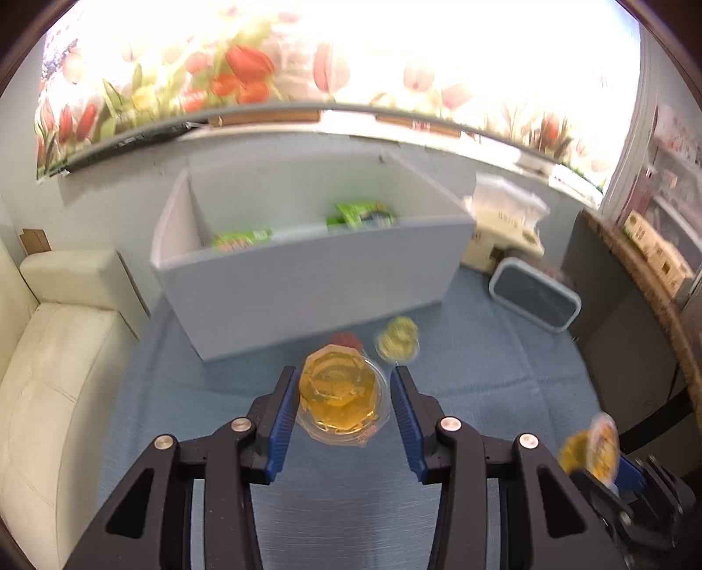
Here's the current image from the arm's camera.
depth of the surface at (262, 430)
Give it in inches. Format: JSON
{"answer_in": 2.9}
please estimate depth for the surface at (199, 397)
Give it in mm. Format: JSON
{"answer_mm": 209}
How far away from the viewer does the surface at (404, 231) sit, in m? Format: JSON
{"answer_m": 0.215}
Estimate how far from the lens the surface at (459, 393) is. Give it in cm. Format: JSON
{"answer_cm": 24.0}
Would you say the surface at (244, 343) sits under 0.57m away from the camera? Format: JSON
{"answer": true}
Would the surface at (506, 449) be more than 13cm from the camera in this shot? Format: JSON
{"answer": false}
